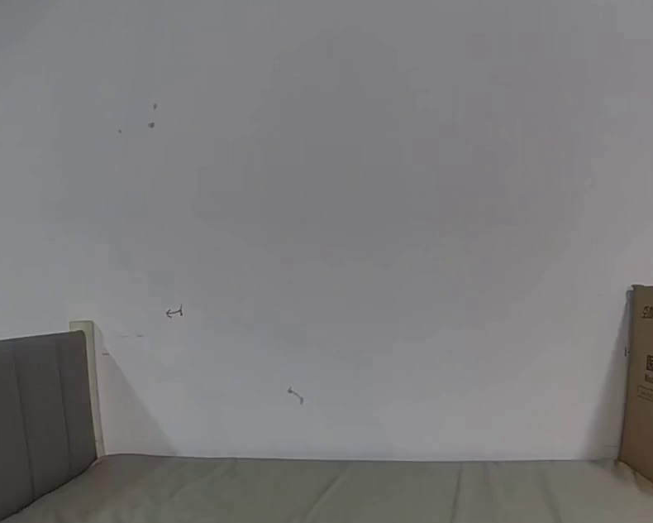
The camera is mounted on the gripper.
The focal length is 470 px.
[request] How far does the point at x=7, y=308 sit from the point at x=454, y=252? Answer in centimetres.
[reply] Best guess: 134.6 cm.
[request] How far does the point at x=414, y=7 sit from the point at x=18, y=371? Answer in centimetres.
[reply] Best guess: 137.4 cm.
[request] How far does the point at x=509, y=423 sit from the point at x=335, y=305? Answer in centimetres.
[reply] Best guess: 55.8 cm.
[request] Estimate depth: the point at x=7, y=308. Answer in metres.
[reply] Approximately 1.290 m.
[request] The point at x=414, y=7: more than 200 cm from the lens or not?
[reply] no
